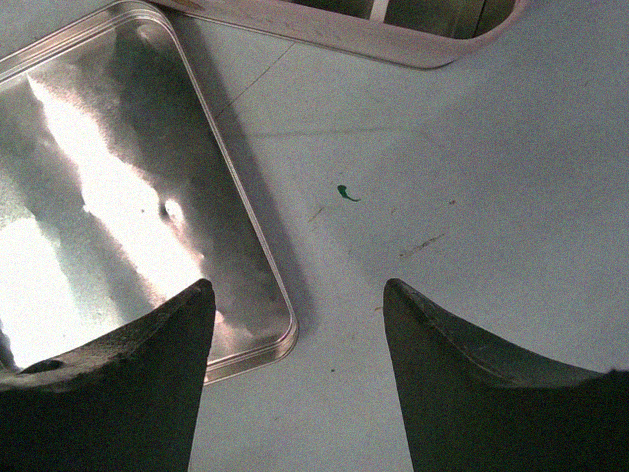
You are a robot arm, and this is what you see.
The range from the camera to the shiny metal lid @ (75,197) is 21.4 centimetres.
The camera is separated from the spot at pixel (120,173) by 21.0 centimetres.
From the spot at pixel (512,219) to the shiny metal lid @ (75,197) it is 22.1 centimetres.
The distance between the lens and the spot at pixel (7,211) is 21.8 centimetres.
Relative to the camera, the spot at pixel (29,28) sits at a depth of 19.4 centimetres.
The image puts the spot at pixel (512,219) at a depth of 20.9 centimetres.
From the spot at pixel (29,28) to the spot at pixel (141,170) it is 8.3 centimetres.
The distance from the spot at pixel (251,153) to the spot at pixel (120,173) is 6.8 centimetres.
